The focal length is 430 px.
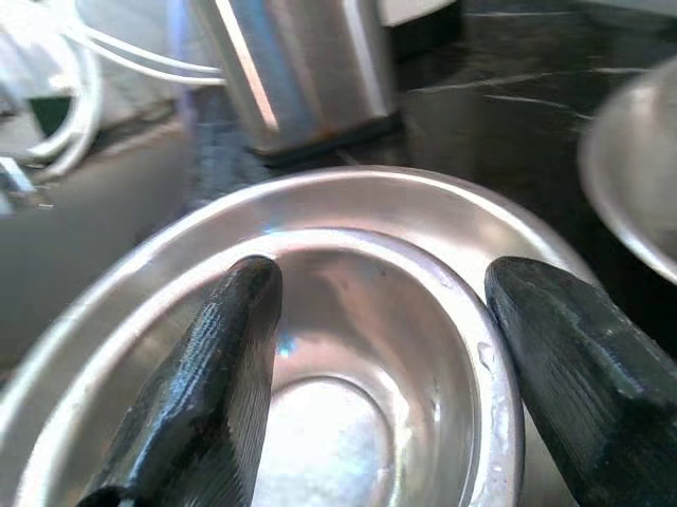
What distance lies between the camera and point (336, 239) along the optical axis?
0.125 meters

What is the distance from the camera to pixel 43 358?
15.6 cm

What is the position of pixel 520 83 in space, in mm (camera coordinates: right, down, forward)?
(121, -111, 275)

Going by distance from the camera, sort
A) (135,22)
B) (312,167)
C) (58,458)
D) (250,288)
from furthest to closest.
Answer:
(135,22), (312,167), (58,458), (250,288)

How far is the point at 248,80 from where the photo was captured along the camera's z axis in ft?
0.853

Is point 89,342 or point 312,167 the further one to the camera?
point 312,167

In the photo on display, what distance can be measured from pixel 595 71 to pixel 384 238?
22.8cm

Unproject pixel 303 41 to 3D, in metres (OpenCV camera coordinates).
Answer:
(-0.019, -0.121, 0.240)

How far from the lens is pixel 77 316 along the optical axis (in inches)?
6.71

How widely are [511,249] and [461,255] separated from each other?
0.021m

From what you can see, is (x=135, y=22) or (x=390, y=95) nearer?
(x=390, y=95)

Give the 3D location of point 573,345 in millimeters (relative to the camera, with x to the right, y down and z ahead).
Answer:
(36, 14, 64)

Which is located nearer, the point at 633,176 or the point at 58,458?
the point at 58,458

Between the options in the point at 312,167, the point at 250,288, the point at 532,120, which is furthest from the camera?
the point at 312,167

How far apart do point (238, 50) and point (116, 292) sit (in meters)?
0.156

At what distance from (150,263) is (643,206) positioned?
194 mm

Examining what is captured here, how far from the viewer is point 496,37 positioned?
340 millimetres

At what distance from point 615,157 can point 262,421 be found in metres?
0.151

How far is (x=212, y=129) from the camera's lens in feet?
1.210

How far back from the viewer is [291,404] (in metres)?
0.144

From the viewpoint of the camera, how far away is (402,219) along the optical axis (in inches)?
6.99

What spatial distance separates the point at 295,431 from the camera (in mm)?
138
